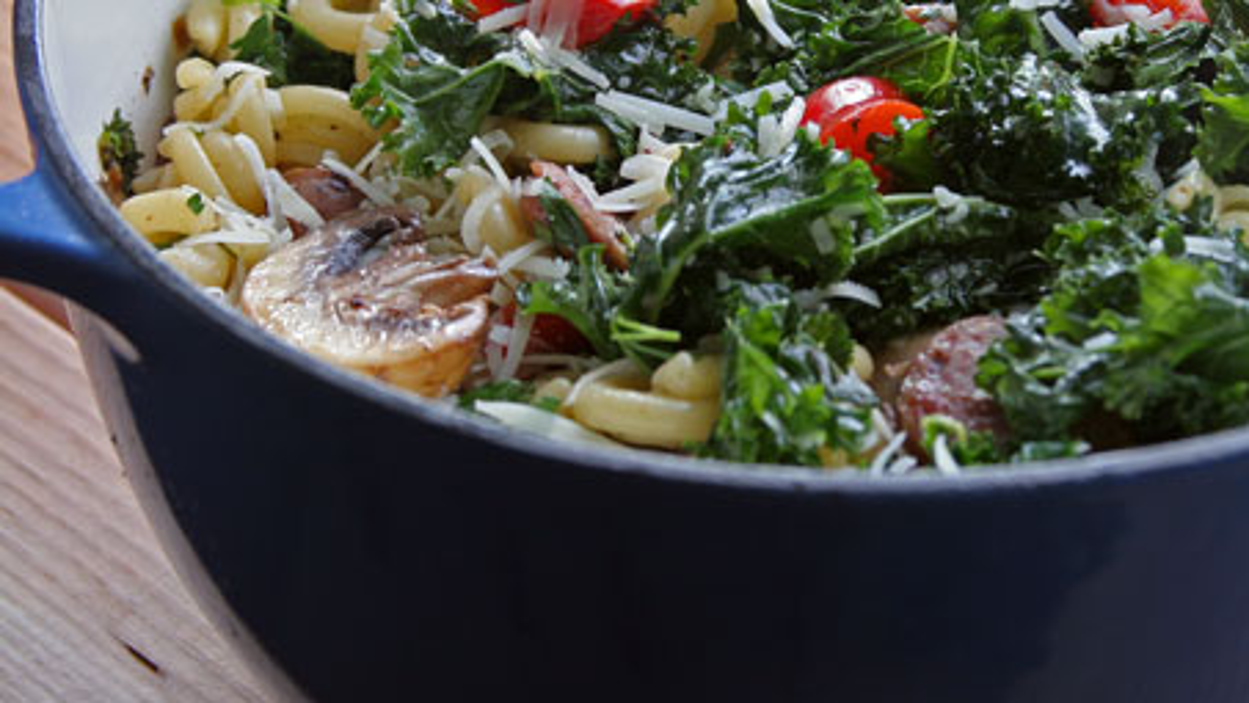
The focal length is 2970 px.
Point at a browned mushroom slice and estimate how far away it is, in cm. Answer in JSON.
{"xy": [376, 301], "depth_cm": 44.4}
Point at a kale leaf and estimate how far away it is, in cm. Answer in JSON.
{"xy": [789, 387], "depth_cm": 39.2}
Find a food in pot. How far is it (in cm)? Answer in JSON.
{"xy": [875, 169], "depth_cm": 45.8}
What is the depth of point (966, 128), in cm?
45.2
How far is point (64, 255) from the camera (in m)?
0.38
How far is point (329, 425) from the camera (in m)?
0.36
